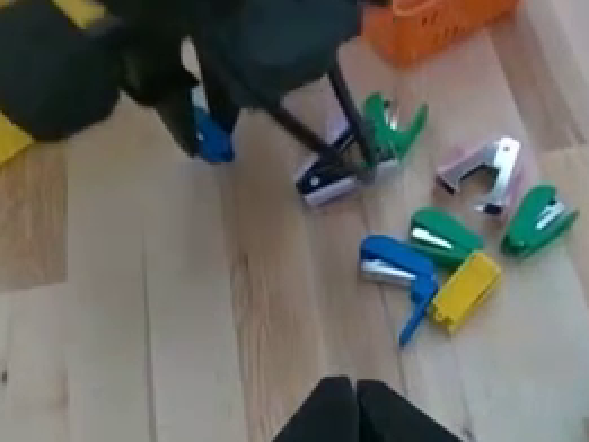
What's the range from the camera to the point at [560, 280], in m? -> Estimated at 0.370 meters.
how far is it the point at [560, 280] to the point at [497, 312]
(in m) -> Best guess: 0.037 meters.
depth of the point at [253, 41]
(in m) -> Roughly 0.272 meters from the viewpoint.
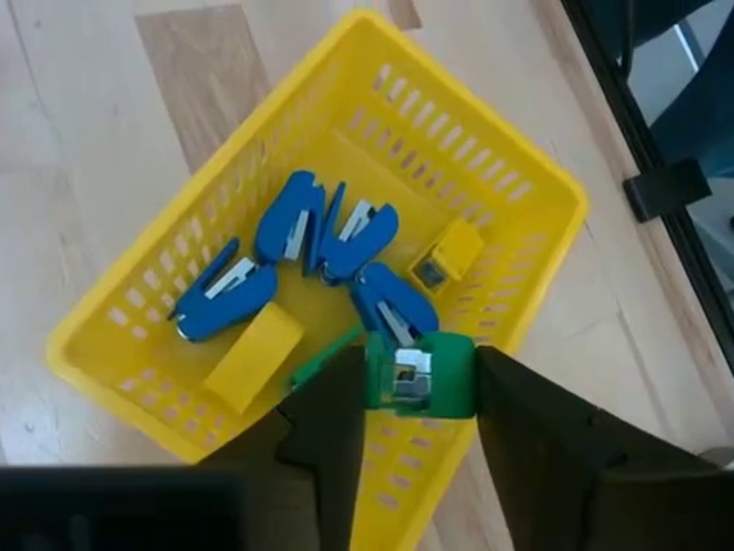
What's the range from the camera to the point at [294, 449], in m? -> Estimated at 0.062 meters.
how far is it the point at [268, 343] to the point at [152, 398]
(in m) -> Best guess: 0.044 meters.
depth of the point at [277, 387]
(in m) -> Roughly 0.190 meters from the viewpoint.
